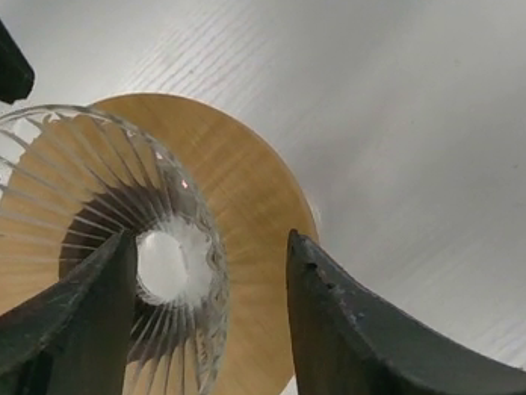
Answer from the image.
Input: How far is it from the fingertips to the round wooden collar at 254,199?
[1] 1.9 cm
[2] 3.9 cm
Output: 2
